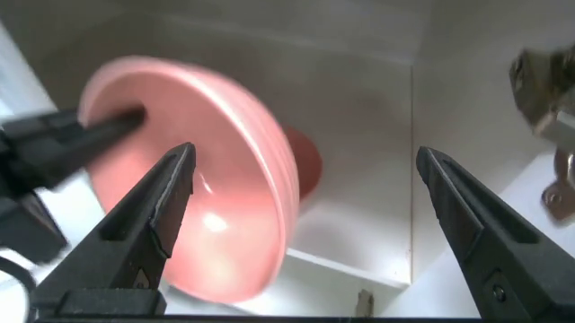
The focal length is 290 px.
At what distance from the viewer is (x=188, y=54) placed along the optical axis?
0.672 metres

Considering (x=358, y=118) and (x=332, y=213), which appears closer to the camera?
(x=332, y=213)

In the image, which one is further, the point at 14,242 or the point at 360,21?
the point at 360,21

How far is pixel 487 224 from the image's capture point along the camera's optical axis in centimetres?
8.2

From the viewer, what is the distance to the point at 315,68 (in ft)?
2.209

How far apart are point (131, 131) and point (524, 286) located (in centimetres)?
21.5

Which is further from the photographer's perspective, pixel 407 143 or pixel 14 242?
pixel 407 143

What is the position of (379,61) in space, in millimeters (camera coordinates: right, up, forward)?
(215, 231, 661)

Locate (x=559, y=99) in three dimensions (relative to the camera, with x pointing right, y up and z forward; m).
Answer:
(0.141, 0.033, 0.148)

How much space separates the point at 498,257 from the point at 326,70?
2.101 ft

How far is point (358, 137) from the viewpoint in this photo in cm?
51.7

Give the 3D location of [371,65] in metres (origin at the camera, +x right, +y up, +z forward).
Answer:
(0.198, 0.224, 0.666)

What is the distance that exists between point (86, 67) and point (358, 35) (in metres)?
0.576

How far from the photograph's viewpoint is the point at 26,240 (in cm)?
15.2

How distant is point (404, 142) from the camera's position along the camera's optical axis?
51.7cm

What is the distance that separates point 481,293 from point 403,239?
0.310 m

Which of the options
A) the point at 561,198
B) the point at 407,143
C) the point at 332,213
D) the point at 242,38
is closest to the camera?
the point at 561,198

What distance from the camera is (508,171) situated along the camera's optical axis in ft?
0.602

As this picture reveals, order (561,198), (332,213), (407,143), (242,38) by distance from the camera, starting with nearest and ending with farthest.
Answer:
(561,198)
(332,213)
(407,143)
(242,38)

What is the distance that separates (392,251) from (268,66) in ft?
1.595

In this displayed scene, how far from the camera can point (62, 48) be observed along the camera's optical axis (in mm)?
641

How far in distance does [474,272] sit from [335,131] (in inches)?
17.68

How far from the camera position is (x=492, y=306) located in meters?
0.079
